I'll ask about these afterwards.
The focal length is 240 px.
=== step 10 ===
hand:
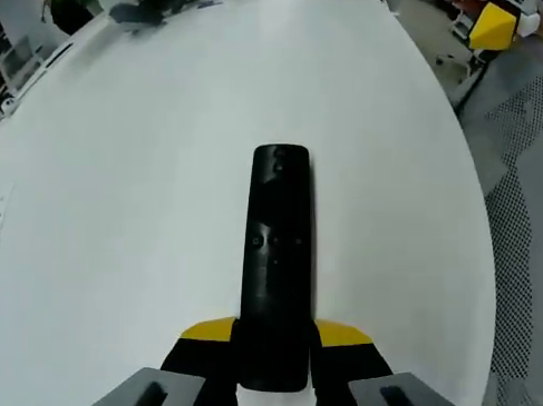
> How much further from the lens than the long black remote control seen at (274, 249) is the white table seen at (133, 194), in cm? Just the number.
4.5
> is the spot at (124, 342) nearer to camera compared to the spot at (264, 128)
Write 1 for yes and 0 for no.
1
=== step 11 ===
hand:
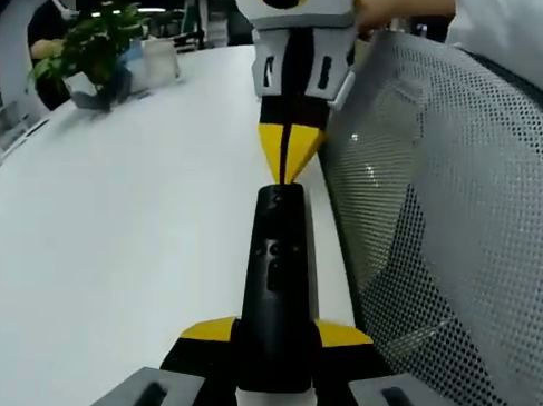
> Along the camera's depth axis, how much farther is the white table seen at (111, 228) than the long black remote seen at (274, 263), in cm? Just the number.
5.8
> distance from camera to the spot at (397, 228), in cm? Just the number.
17.0
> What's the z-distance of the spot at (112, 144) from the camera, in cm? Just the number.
30.8
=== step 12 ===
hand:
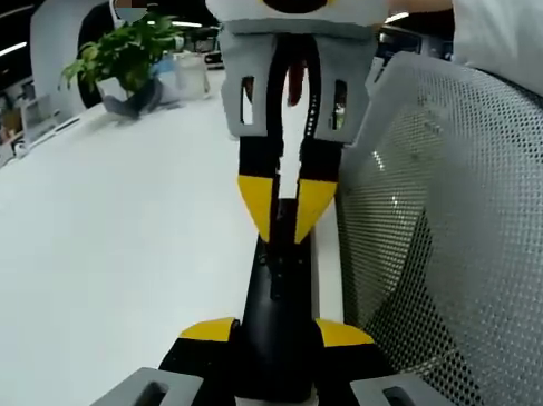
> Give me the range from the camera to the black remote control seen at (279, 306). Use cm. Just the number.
11.0
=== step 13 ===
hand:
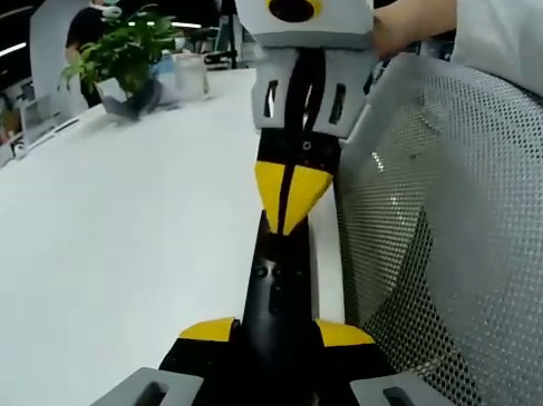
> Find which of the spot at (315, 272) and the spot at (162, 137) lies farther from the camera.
spot at (162, 137)
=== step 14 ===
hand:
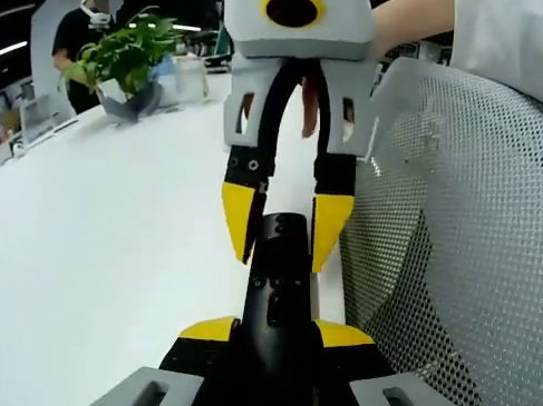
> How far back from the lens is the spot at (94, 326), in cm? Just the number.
11.1
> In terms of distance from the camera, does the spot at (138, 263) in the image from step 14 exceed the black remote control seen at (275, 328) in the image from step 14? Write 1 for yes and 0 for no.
1
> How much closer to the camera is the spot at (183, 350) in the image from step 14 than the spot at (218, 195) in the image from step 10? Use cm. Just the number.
9.0
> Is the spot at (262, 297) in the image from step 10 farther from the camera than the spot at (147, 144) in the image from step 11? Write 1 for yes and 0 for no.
0
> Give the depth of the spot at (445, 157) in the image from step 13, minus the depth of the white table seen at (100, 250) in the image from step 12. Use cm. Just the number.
-2.7
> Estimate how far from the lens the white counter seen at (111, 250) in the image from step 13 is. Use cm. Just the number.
17.0
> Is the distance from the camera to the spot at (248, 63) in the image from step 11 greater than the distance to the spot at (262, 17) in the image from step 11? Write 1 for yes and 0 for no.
1
